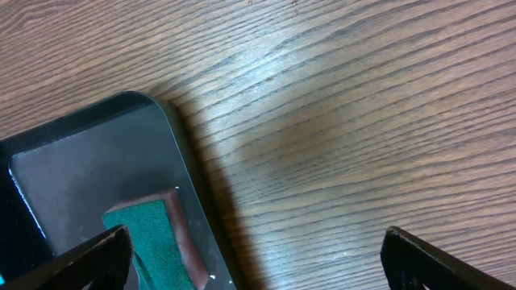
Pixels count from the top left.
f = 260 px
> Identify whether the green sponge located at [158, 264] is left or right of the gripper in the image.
The green sponge located at [158, 264] is positioned to the gripper's left.
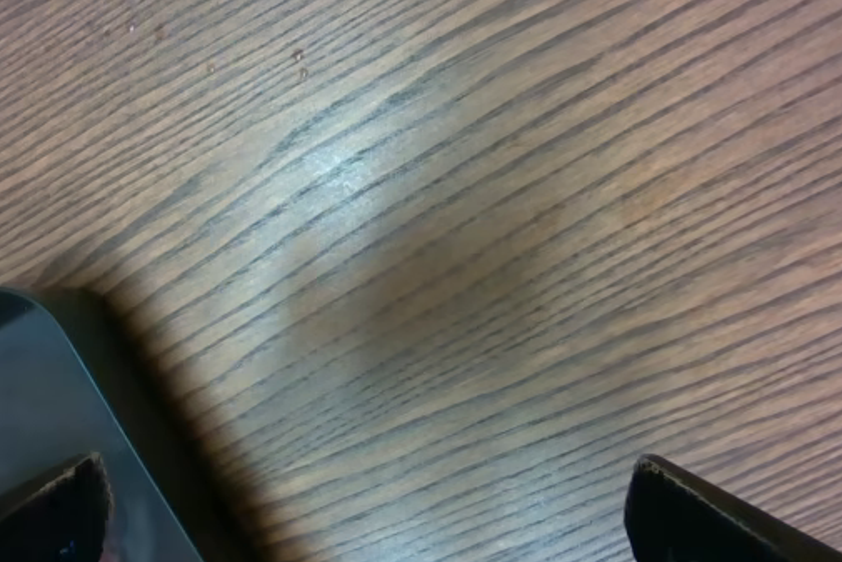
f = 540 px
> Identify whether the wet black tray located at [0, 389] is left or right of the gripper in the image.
The wet black tray located at [0, 389] is positioned to the gripper's left.
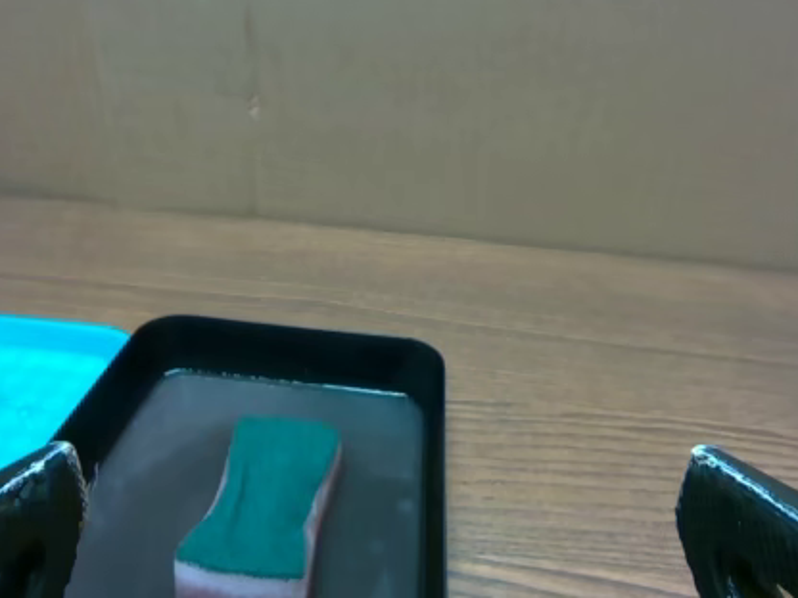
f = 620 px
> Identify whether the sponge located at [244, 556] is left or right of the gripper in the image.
The sponge located at [244, 556] is positioned to the gripper's left.
